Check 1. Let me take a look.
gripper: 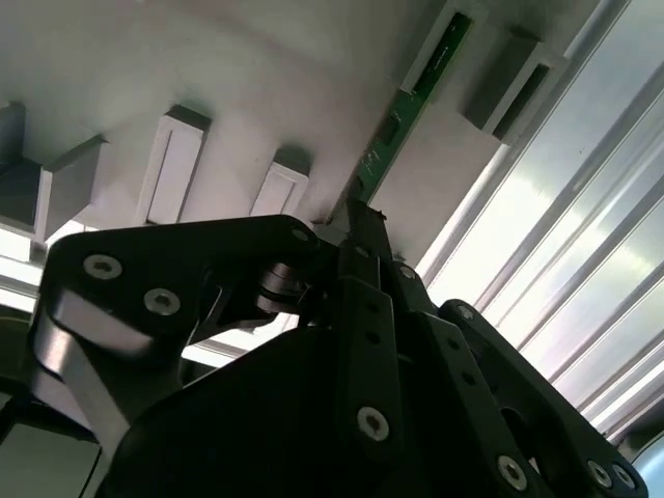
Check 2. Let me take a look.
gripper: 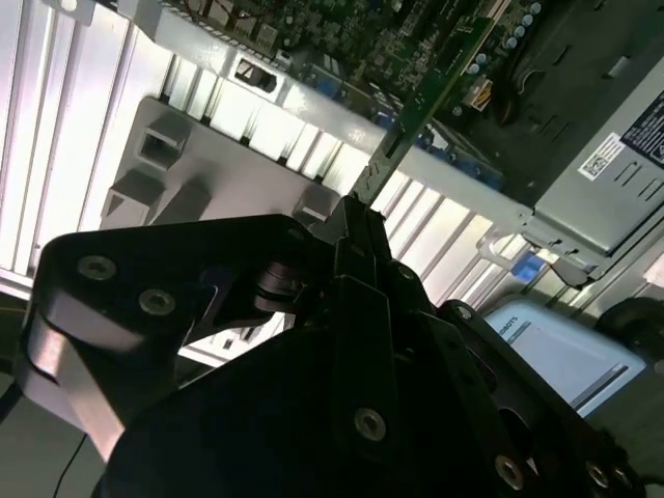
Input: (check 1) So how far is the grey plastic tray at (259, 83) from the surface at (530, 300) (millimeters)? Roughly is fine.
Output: 190
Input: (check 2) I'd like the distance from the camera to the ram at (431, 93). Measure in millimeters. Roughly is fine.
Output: 162
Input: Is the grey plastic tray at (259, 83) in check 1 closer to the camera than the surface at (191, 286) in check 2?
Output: No
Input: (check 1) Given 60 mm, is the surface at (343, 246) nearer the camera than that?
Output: No
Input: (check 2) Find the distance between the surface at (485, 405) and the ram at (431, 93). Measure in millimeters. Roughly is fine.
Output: 123
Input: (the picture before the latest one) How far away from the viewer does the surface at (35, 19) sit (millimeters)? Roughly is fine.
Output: 155
